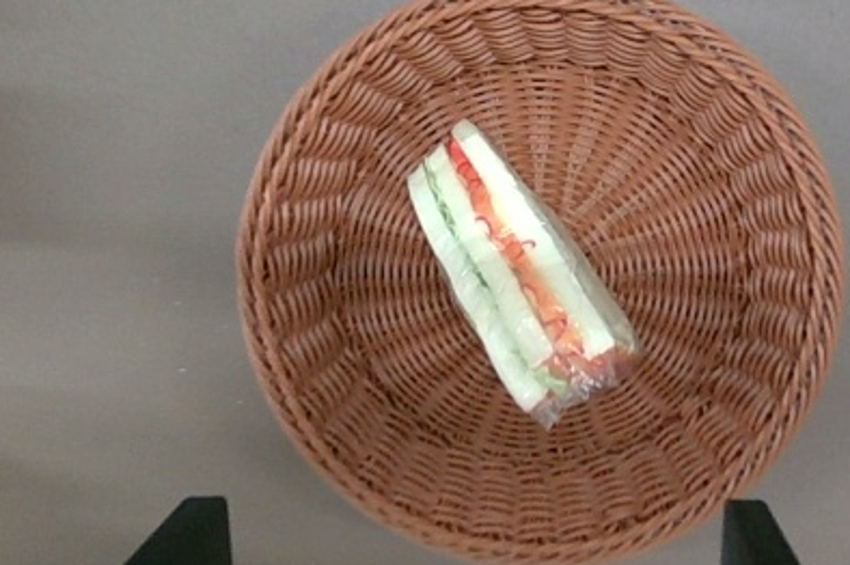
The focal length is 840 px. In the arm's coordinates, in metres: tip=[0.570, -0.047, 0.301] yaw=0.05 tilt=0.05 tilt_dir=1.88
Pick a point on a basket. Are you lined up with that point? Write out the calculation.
Basket: pixel (713, 145)
Where the gripper would land: (518, 319)
Gap right in the image ≈ 0.099 m
Gap up in the image ≈ 0.068 m
Image right, in the arm's axes = (cos(yaw), sin(yaw)) = (cos(0.05), sin(0.05)) = (0.999, 0.050)
Image up, in the arm's axes = (-sin(yaw), cos(yaw)) = (-0.050, 0.999)
Move = gap right × image right + gap up × image up = 0.099 × (0.999, 0.050) + 0.068 × (-0.050, 0.999) = (0.096, 0.073) m
Target = tip + move = (0.570, -0.047) + (0.096, 0.073) = (0.666, 0.026) m
Distance to move = √(0.096² + 0.073²) = 0.121 m
Lined up (within 0.02 m)? 0.121 ≥ 0.02, so no
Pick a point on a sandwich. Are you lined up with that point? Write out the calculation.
Sandwich: pixel (521, 279)
Where the gripper would land: (518, 319)
Gap right in the image ≈ 0.002 m
Gap up in the image ≈ 0.015 m
Image right, in the arm's axes = (cos(yaw), sin(yaw)) = (cos(0.05), sin(0.05)) = (0.999, 0.050)
Image up, in the arm's axes = (-sin(yaw), cos(yaw)) = (-0.050, 0.999)
Move = gap right × image right + gap up × image up = 0.002 × (0.999, 0.050) + 0.015 × (-0.050, 0.999) = (0.001, 0.015) m
Target = tip + move = (0.570, -0.047) + (0.001, 0.015) = (0.571, -0.032) m
Distance to move = √(0.001² + 0.015²) = 0.015 m
Lined up (within 0.02 m)? 0.015 < 0.02, so yes
